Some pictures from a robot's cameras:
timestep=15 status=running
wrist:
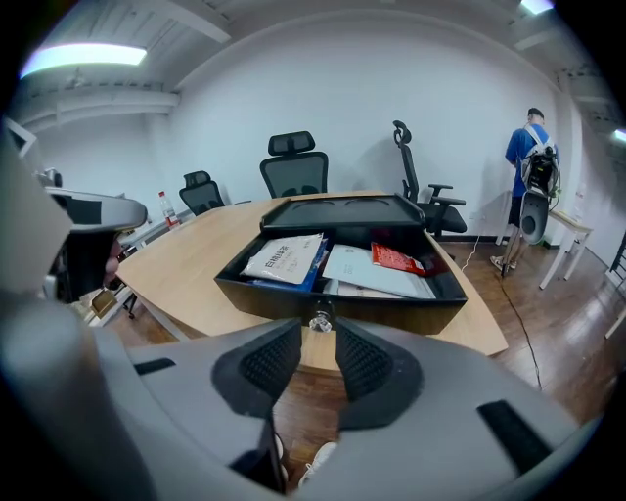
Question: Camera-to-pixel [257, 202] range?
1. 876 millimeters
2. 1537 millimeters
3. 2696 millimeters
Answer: 1

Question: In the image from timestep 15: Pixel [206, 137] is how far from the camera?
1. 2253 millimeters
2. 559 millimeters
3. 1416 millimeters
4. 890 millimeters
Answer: 3

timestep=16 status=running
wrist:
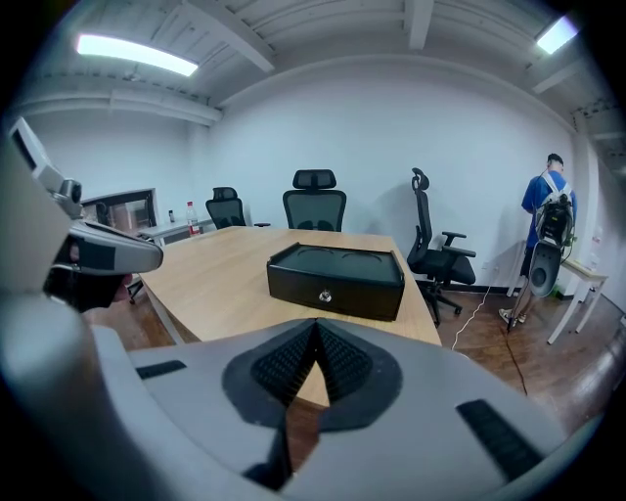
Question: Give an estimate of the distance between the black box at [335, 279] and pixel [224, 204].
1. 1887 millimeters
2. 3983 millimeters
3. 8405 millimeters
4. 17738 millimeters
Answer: 1

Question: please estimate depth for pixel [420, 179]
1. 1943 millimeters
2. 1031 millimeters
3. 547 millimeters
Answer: 2

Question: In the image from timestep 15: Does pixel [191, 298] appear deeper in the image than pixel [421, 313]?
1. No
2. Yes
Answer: 2

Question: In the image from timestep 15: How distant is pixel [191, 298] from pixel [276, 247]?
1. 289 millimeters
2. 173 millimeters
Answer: 2

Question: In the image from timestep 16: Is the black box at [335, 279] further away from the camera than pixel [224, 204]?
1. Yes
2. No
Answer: 2

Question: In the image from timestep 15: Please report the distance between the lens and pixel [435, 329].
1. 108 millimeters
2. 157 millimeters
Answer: 1

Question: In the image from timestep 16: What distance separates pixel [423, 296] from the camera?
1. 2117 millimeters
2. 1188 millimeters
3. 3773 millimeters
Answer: 2

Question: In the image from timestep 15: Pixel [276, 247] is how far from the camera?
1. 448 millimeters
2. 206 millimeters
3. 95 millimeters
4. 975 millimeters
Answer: 2

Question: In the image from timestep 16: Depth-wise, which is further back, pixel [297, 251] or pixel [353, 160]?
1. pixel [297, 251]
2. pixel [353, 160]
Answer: 2

